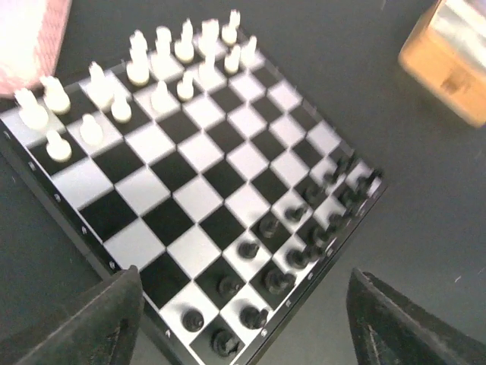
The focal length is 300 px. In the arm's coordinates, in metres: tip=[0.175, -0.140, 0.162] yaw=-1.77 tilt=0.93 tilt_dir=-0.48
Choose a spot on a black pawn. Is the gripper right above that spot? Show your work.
Black pawn: pixel (193, 319)
Spot straight below the gripper: (178, 306)
Error right in the picture ~ 0.010 m
Error up in the picture ~ -0.008 m
Picture right, in the arm's axes = (cos(yaw), sin(yaw)) = (cos(-1.77), sin(-1.77)) = (-0.198, -0.980)
Picture up, in the arm's axes = (-sin(yaw), cos(yaw)) = (0.980, -0.198)
Move = error right * picture right + error up * picture up = 0.010 * (-0.198, -0.980) + (-0.008) * (0.980, -0.198) = (-0.010, -0.008) m
New position = tip + move = (0.175, -0.140) + (-0.010, -0.008) = (0.165, -0.148) m
Length of the move = sqrt((-0.010)**2 + (-0.008)**2) = 0.013 m
Lined up (within 0.02 m)? 0.013 < 0.02, so yes
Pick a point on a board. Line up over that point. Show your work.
Board: pixel (181, 184)
Spot straight below the gripper: (178, 306)
Error right in the picture ~ -0.008 m
Error up in the picture ~ 0.096 m
Picture right, in the arm's axes = (cos(yaw), sin(yaw)) = (cos(-1.77), sin(-1.77)) = (-0.198, -0.980)
Picture up, in the arm's axes = (-sin(yaw), cos(yaw)) = (0.980, -0.198)
Move = error right * picture right + error up * picture up = -0.008 * (-0.198, -0.980) + 0.096 * (0.980, -0.198) = (0.096, -0.011) m
New position = tip + move = (0.175, -0.140) + (0.096, -0.011) = (0.271, -0.151) m
Length of the move = sqrt(0.096**2 + (-0.011)**2) = 0.097 m
Lined up before moving (within 0.02 m)? 0.097 >= 0.02, so no
